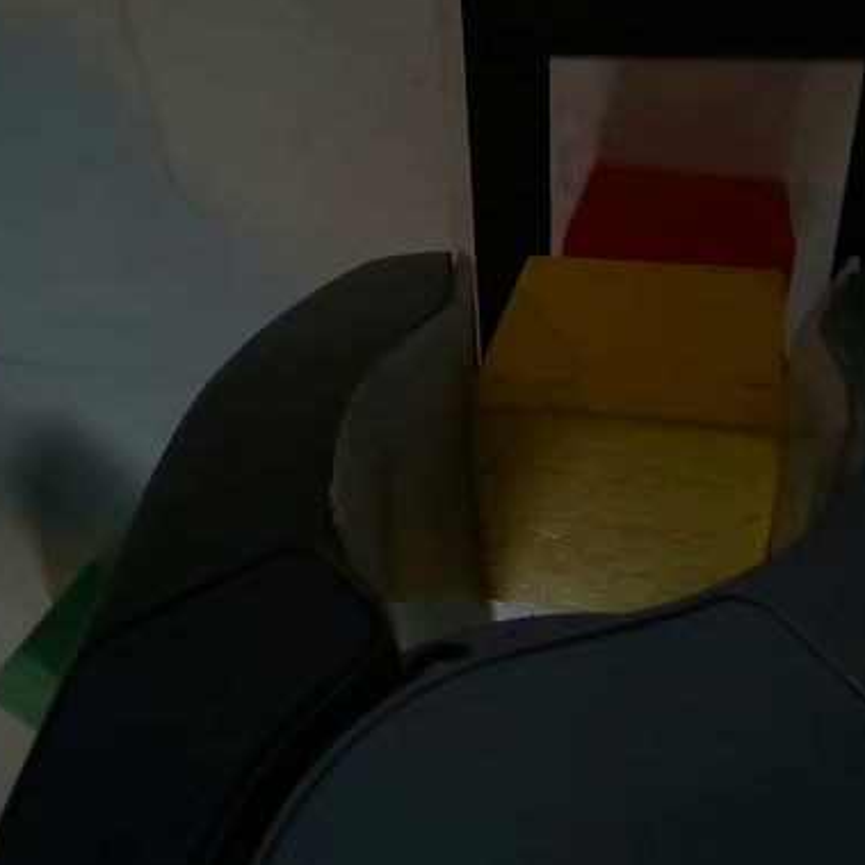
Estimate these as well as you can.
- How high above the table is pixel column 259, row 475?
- Its height is 12.7 cm.
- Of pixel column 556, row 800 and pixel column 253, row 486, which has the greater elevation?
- Pixel column 556, row 800 is higher.
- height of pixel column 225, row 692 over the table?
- Its height is 14.8 cm.
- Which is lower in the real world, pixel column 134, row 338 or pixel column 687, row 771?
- It's pixel column 134, row 338.
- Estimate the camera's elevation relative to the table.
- It's 18.5 cm up.
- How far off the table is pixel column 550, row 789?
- Its height is 15.2 cm.
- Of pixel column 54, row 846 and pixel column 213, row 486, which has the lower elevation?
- Pixel column 213, row 486 is lower.
